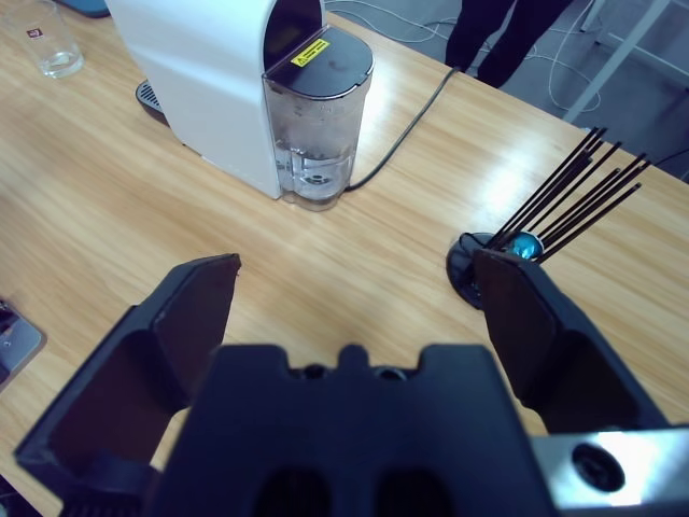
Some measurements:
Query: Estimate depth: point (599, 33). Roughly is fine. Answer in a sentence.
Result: The camera is separated from point (599, 33) by 211 cm.
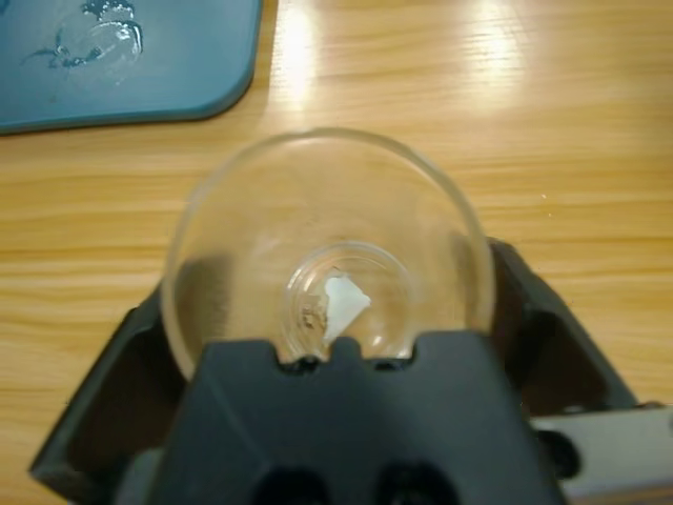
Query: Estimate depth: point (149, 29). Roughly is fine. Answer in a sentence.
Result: The camera is separated from point (149, 29) by 20 cm.
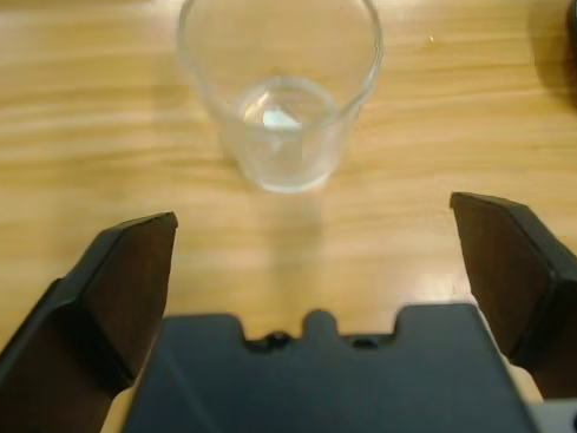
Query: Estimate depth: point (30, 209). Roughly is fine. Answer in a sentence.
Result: The camera is separated from point (30, 209) by 20 cm.
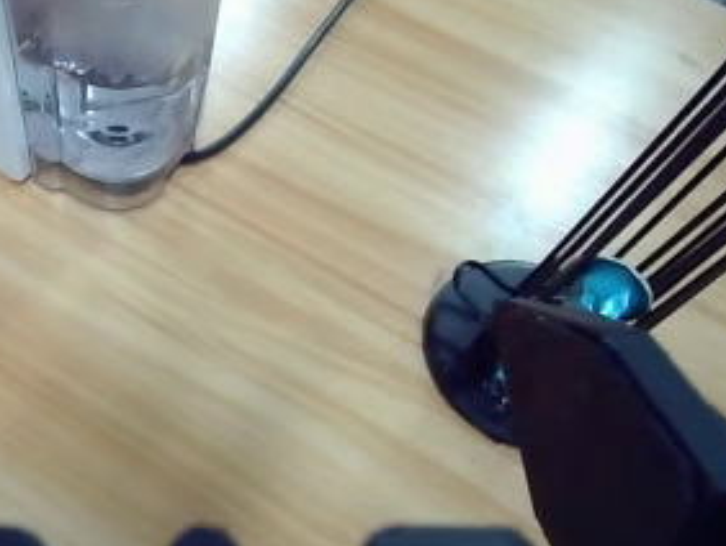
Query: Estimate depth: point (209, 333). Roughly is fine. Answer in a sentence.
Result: The camera is separated from point (209, 333) by 39 cm.
